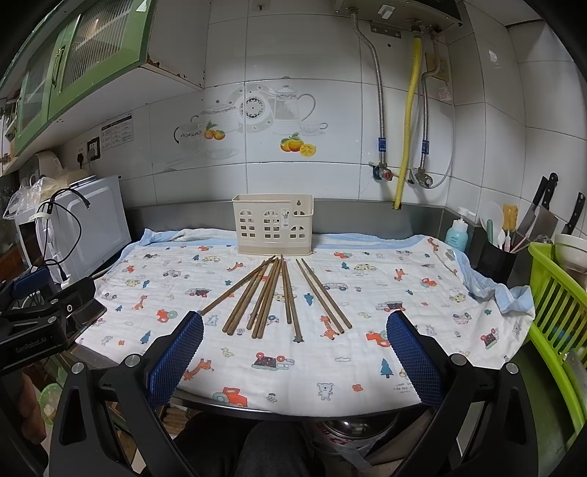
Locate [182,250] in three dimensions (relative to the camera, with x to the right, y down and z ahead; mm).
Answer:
(-321, 1, 601)

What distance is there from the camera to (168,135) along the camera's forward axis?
22.20 inches

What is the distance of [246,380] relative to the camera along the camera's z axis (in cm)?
25.8

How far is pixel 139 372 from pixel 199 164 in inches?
26.42

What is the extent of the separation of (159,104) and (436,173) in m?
0.910

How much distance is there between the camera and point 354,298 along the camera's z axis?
1.366ft

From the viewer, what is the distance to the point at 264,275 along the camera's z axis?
0.491 metres

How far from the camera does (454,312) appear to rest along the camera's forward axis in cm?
35.0

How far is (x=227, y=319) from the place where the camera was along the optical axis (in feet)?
1.201

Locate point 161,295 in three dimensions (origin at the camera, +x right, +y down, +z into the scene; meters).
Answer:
(-0.278, 0.098, 0.412)

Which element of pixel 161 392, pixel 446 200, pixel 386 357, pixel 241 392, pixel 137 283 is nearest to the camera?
pixel 161 392

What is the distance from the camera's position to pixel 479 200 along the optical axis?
1.512 feet

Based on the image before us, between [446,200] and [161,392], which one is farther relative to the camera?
[446,200]

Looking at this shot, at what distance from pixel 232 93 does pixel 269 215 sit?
384 millimetres

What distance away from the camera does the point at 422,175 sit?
55.1 centimetres

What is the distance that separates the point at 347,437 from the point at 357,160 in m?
0.801

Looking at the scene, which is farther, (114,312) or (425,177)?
(425,177)
